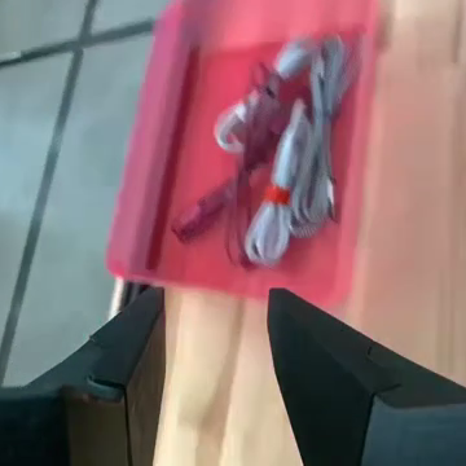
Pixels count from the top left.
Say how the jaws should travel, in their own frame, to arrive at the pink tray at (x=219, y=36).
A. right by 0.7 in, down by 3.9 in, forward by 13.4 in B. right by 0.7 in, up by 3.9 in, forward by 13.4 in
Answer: B
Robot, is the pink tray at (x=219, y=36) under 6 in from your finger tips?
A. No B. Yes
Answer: A
